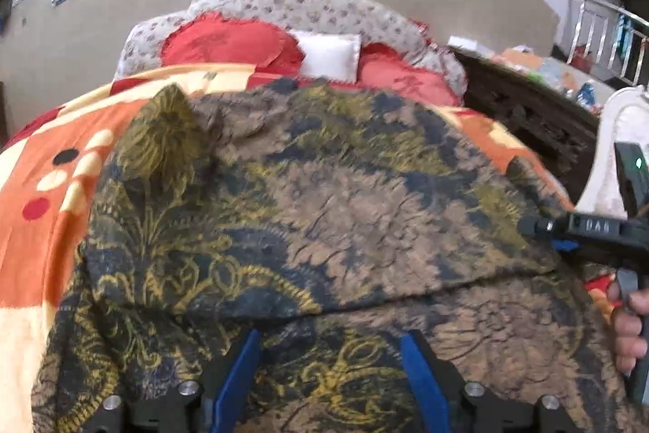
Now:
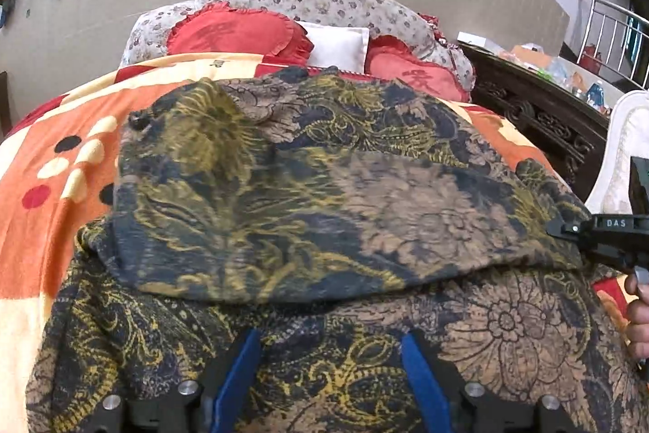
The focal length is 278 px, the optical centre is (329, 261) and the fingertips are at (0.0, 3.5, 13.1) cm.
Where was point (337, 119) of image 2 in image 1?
[327, 129]
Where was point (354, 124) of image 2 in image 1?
[344, 133]
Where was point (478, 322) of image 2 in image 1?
[466, 323]
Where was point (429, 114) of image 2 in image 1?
[418, 120]
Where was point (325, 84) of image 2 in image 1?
[315, 95]
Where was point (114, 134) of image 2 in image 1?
[110, 148]
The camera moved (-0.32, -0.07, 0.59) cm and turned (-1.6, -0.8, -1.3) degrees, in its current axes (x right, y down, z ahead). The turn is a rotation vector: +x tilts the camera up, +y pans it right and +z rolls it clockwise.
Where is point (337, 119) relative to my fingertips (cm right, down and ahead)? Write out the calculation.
In image 1: (327, 129)
Lens distortion: too large to triangulate
Estimated depth ≈ 23.1 cm
Right of the camera ≈ 0.7 cm
Down from the camera ≈ -12.9 cm
From the fingertips = (right, down, depth) - fingertips = (0.7, -12.9, 23.1) - (0.0, 3.5, 13.1) = (0.7, -16.4, 10.0) cm
If I closed now, would that point be between the fingertips? no
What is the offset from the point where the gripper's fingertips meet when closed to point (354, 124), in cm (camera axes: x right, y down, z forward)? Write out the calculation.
In image 1: (344, 133)
Lens distortion: small
Corrected for the turn = (344, 133) rotated by (1.6, 0.8, 1.3) degrees = (351, 124)
Shift in x = 351 - 354 = -3 px, too small to triangulate
Estimated depth ≈ 23.8 cm
Right of the camera ≈ 2.3 cm
Down from the camera ≈ -12.8 cm
From the fingertips = (right, down, depth) - fingertips = (2.3, -12.8, 23.8) - (0.0, 3.5, 13.1) = (2.3, -16.3, 10.7) cm
If I closed now, would that point be between the fingertips? no
